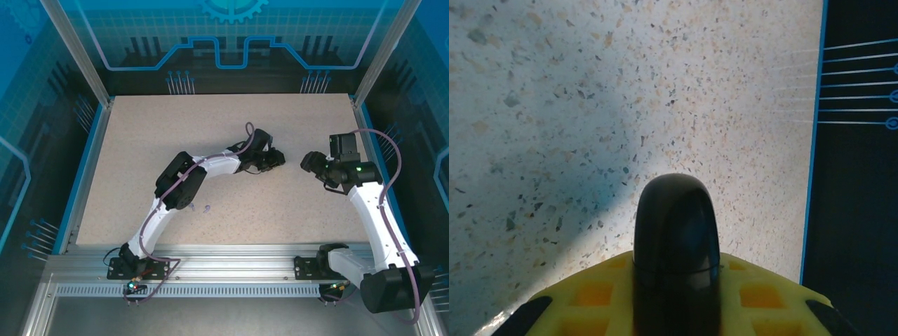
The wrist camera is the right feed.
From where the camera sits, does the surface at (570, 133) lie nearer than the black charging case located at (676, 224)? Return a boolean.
false

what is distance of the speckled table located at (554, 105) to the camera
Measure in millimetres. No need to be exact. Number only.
89

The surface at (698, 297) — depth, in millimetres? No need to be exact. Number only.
62

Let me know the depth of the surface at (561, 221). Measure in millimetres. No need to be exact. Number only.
96

